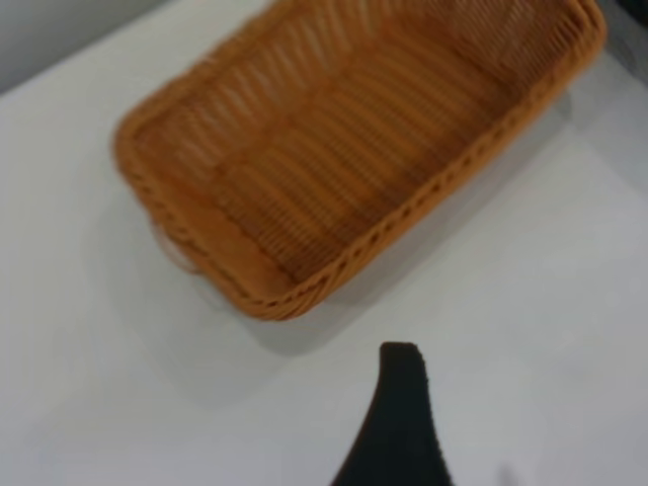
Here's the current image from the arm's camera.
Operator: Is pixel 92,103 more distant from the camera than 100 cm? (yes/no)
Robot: no
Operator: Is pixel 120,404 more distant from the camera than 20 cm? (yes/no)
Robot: yes
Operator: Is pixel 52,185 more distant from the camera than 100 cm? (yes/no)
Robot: no
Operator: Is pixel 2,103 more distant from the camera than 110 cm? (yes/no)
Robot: no
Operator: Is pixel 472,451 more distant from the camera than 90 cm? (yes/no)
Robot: no
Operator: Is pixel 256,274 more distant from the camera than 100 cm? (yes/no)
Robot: no
